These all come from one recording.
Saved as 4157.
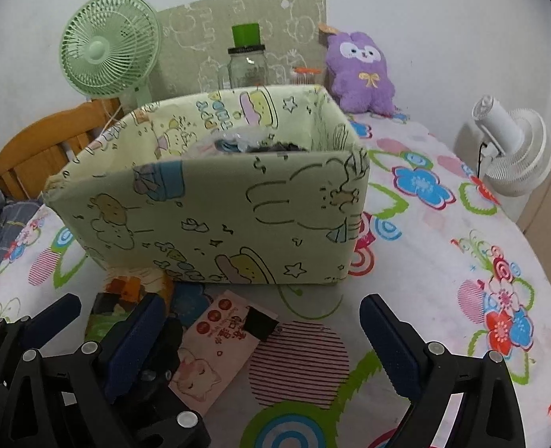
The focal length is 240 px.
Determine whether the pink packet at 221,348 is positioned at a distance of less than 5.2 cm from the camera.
No
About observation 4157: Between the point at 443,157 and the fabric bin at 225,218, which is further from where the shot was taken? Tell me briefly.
The point at 443,157 is the more distant one.
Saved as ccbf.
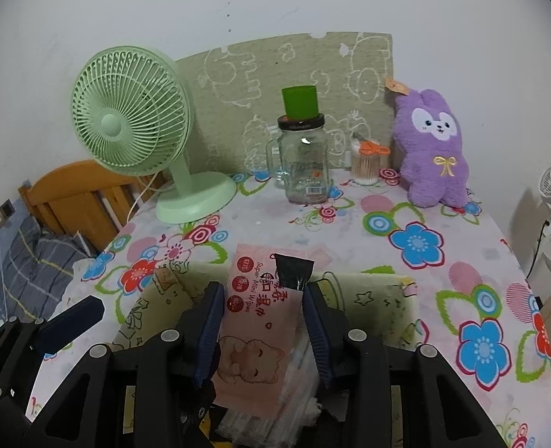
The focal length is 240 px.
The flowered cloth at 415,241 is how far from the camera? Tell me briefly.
29.9 cm from the camera.
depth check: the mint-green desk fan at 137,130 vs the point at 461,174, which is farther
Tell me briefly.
The point at 461,174 is further away.
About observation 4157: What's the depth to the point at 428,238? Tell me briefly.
Around 18.7 cm.
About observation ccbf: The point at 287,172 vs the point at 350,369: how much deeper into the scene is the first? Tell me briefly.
Estimated 31.0 cm.
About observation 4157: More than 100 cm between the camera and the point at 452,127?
No
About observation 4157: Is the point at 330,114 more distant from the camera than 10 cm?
Yes
